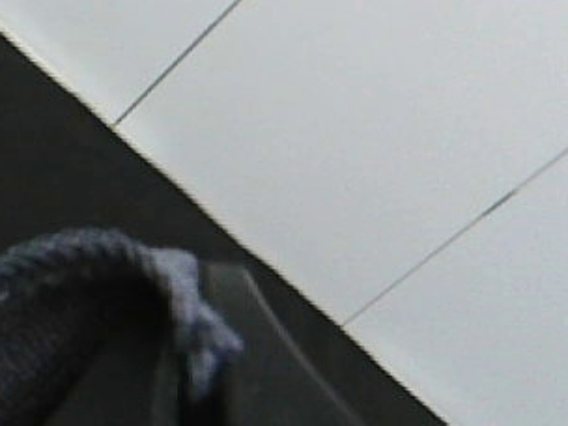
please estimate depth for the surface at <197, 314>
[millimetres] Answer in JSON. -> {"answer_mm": 103}
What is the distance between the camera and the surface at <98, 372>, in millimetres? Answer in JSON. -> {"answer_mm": 91}
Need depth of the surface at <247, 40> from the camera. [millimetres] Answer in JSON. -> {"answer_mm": 1063}
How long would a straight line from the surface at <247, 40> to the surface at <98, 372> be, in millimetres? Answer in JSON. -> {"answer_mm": 996}
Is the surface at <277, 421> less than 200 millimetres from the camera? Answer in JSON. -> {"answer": true}
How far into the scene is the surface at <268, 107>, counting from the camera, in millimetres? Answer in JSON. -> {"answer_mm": 1101}
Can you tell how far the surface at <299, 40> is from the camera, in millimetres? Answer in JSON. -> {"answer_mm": 1062}
